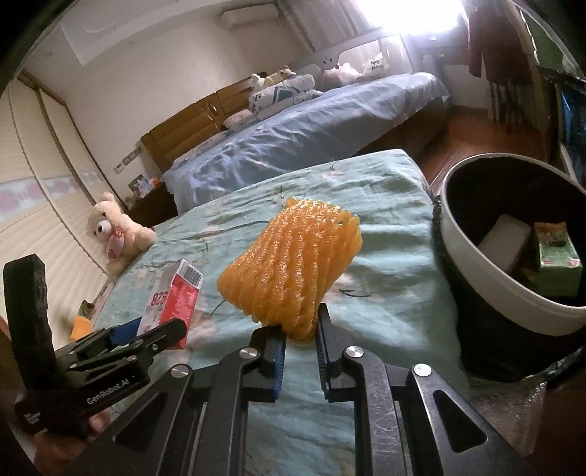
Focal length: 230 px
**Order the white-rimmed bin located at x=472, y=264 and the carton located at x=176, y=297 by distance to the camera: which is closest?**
white-rimmed bin

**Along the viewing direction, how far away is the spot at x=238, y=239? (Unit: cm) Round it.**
32

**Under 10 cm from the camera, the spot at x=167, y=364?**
nope

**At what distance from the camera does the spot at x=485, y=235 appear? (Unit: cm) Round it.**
20

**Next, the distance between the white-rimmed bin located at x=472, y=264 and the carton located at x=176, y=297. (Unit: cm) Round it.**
24

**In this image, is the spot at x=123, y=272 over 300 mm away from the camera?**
yep

